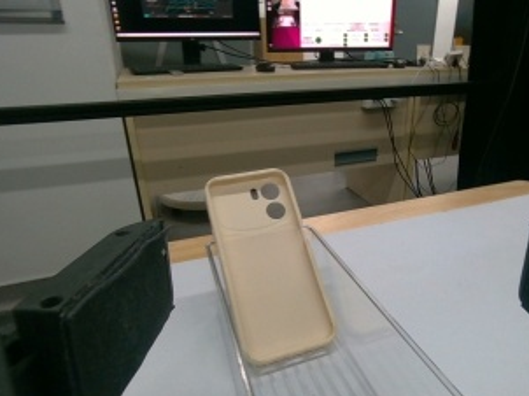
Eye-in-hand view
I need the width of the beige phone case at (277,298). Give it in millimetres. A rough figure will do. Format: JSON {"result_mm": 78}
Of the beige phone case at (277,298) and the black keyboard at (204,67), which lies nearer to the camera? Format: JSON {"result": "beige phone case"}
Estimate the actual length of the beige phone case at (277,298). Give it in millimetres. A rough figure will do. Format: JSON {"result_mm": 168}
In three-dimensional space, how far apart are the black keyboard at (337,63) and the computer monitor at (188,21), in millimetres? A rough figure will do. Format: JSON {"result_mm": 679}
